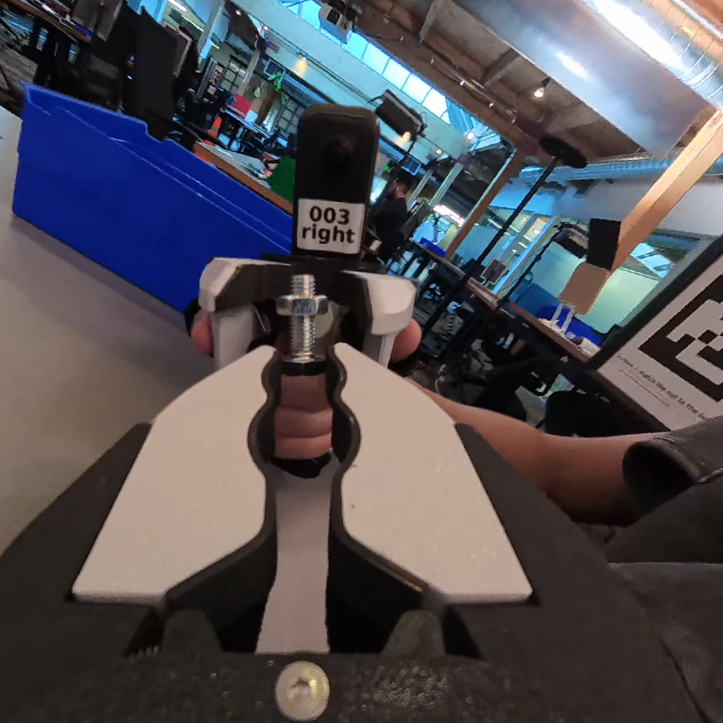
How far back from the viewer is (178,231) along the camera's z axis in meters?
0.36

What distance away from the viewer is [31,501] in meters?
0.17

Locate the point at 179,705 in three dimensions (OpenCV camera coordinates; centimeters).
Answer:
(-2.0, 3.7, 4.4)

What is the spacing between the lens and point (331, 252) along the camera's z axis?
27.8 centimetres

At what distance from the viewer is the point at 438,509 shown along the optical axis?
0.250ft

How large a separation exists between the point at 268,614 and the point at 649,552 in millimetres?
270

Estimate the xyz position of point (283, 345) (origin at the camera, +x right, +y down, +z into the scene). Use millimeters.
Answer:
(-43, -8, 232)

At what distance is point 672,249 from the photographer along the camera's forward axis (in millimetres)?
5381

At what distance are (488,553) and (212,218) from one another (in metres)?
0.35

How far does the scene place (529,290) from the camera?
338.9cm

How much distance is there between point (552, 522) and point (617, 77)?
16.045ft

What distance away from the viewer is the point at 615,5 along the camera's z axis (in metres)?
3.25

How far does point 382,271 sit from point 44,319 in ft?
0.72

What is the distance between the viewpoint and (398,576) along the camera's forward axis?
2.54 inches

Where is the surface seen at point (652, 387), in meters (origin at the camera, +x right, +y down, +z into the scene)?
(0.455, 0.044, 0.769)

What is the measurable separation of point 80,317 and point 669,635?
0.41m

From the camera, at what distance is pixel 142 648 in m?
0.06
